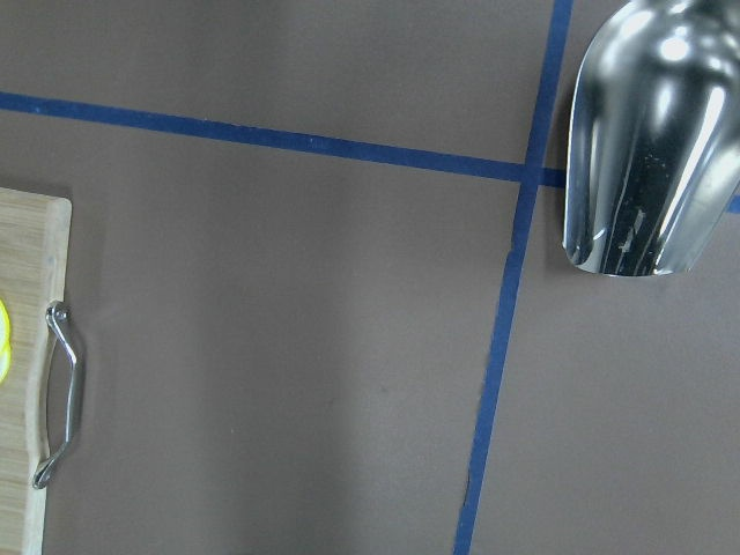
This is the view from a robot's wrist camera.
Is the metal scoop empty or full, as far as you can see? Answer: The visible part of the scoop looks empty.
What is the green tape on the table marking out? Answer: The tape is blue, not green; its purpose isn't shown.
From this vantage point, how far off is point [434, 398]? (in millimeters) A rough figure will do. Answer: 322
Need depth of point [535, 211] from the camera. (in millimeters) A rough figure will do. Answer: 305
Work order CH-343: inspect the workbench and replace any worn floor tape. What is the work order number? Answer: CH-343
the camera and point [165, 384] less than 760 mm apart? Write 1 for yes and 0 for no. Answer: 1
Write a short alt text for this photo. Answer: Table with crossing lines, seen from above
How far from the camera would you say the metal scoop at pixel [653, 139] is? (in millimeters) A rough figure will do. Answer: 269
